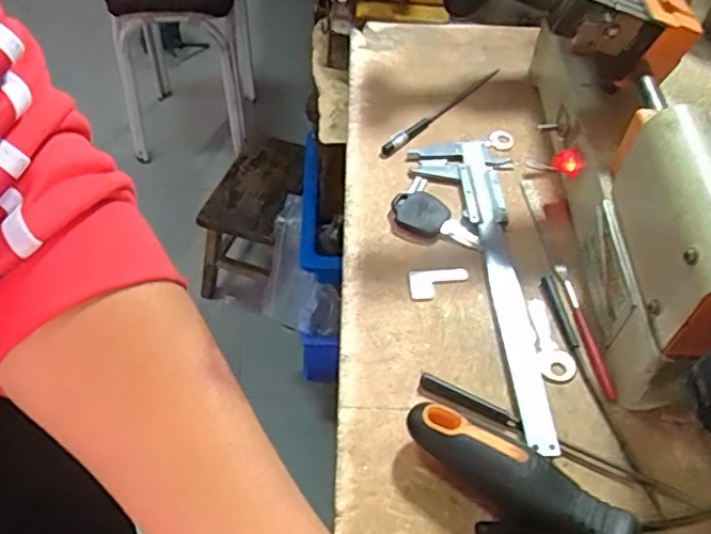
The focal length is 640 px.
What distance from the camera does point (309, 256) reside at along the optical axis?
36.68 inches

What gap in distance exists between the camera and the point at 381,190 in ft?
1.397

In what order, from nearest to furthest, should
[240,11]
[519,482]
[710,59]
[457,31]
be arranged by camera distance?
1. [519,482]
2. [710,59]
3. [457,31]
4. [240,11]

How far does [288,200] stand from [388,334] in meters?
0.800

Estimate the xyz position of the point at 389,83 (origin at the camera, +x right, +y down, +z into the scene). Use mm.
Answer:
(26, -141, 493)

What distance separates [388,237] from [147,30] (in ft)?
4.611

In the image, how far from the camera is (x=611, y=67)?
0.385 m

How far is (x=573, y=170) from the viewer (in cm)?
41.3

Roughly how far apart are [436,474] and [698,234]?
0.158 metres

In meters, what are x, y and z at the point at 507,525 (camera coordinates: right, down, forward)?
(0.068, 0.115, 0.289)

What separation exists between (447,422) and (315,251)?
0.655 metres

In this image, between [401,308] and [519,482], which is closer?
[519,482]

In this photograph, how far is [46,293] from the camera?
205mm

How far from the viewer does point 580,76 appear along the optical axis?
447 millimetres

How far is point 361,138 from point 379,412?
0.209 m

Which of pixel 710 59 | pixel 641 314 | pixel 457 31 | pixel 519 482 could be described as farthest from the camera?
pixel 457 31

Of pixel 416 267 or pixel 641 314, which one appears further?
pixel 416 267

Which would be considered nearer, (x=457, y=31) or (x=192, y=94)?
(x=457, y=31)

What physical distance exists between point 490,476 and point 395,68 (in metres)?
0.338

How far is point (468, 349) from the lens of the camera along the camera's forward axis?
1.160 feet

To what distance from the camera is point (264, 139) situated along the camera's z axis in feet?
4.470

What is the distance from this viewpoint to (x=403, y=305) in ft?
1.215

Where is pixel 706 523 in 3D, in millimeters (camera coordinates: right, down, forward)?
(161, 118, 302)
